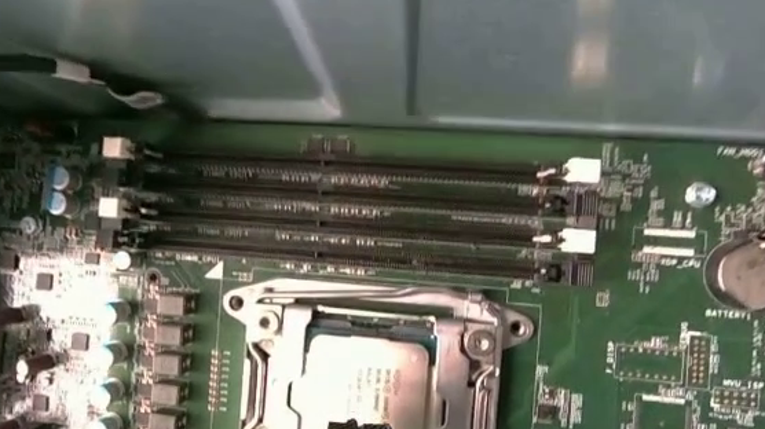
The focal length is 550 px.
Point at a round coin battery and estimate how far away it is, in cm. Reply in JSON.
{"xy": [735, 271], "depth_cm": 16.1}
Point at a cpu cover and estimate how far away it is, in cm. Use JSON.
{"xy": [483, 370], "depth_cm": 17.2}
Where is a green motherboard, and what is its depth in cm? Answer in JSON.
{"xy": [632, 365], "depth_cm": 17.0}
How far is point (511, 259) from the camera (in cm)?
17.4
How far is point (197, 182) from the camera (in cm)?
19.2
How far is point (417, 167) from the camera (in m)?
0.180
